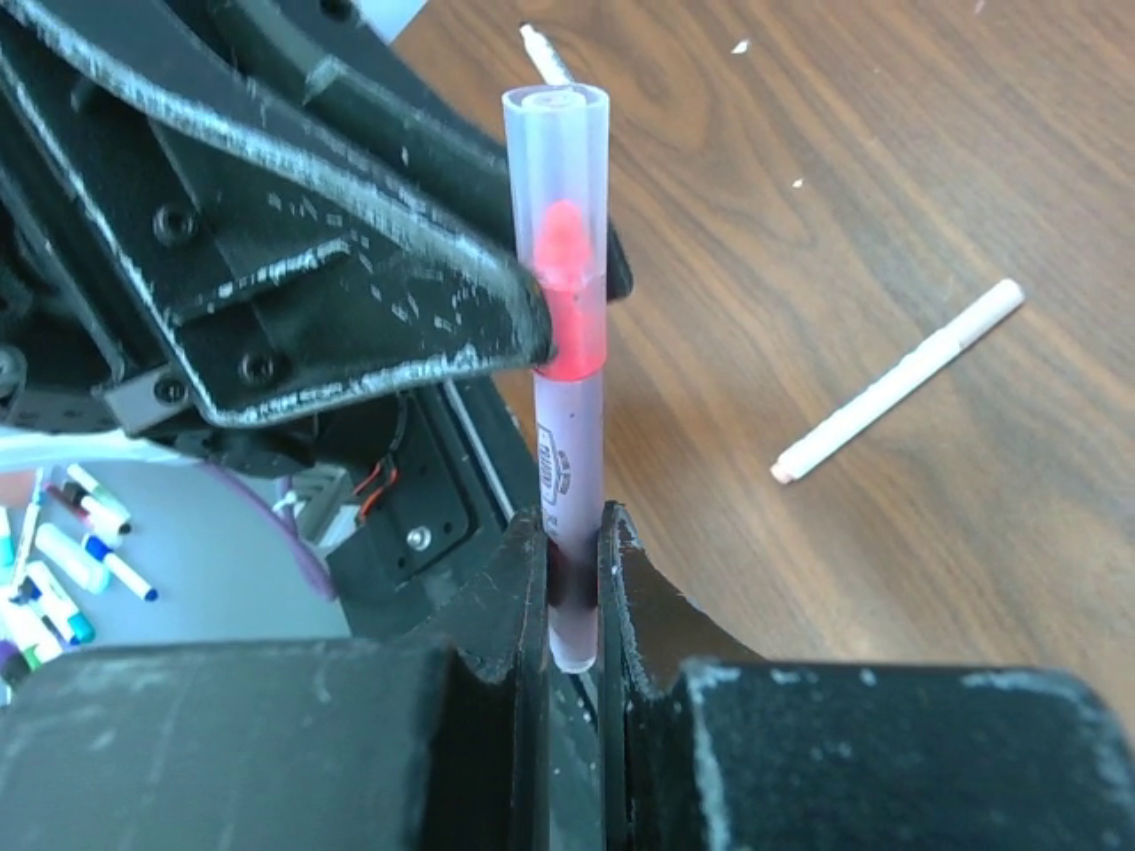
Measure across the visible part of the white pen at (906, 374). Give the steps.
True size ≈ 12.3 cm
Opposite edges: (777, 478), (1019, 286)
Apparent size = sqrt((1019 - 777)^2 + (478 - 286)^2) = 309 px
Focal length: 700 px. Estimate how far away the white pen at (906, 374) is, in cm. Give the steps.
Distance from the camera = focal length * true size / apparent size = 700 * 12.3 / 309 = 27.9 cm
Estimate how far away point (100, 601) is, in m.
0.576
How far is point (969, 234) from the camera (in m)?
0.293
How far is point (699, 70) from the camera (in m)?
0.372
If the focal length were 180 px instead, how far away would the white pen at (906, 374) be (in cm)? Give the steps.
Distance from the camera = focal length * true size / apparent size = 180 * 12.3 / 309 = 7.2 cm
